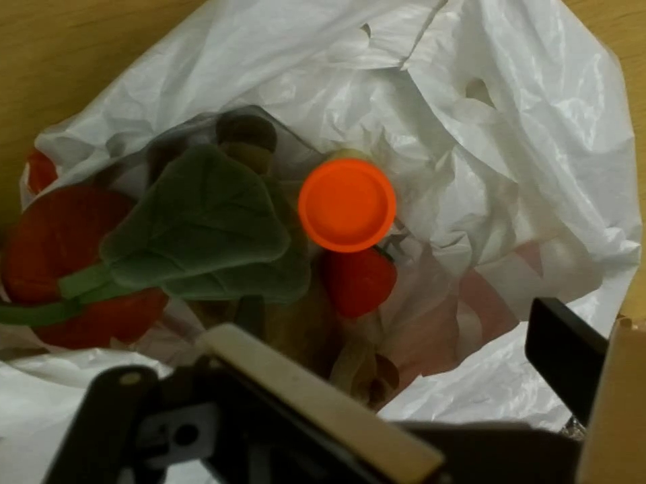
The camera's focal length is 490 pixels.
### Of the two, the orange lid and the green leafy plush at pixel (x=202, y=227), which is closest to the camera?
The green leafy plush.

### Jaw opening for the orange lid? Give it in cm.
5.0 centimeters.

